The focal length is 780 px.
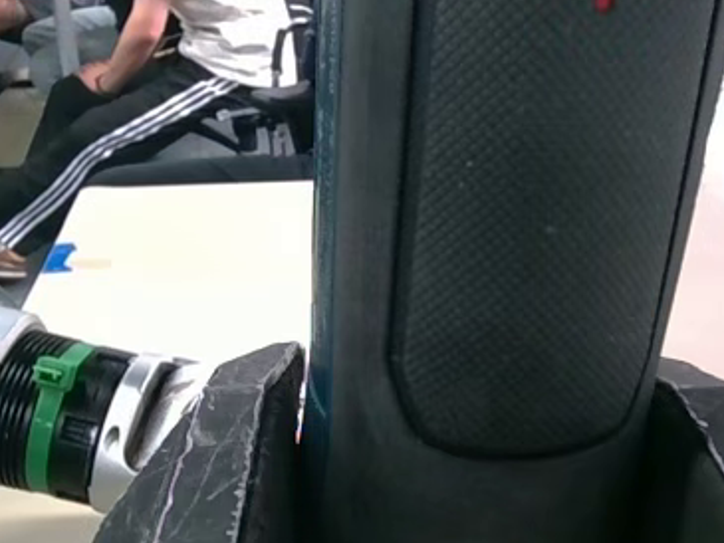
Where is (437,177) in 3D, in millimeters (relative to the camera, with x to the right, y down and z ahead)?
(6, -7, 61)

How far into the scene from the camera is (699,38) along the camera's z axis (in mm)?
59

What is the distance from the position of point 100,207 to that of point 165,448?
599 mm

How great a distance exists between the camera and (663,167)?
0.203 ft

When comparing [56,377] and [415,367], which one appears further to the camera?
[56,377]

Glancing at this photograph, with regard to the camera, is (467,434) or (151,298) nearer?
(467,434)

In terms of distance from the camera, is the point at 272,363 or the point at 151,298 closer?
the point at 272,363

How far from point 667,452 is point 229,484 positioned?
0.137ft

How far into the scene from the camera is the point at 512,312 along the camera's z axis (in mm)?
64

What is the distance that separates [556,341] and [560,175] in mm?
14

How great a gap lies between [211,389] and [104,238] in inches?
21.16

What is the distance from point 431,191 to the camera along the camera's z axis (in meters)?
0.06

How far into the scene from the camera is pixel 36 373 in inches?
10.64

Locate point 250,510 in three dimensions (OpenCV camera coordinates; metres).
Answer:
(-0.009, 0.019, 0.063)

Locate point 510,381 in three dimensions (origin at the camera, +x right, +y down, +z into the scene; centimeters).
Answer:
(1.3, 0.9, 6.6)

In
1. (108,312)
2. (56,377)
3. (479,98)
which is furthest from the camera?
(108,312)

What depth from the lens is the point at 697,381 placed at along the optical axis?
7.7 centimetres

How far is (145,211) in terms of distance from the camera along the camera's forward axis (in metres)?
0.63

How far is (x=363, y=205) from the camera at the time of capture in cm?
6.4

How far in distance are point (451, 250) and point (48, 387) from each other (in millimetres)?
241

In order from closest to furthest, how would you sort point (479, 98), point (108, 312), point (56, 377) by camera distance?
point (479, 98)
point (56, 377)
point (108, 312)

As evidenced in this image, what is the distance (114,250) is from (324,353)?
529mm

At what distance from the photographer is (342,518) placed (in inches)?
2.97
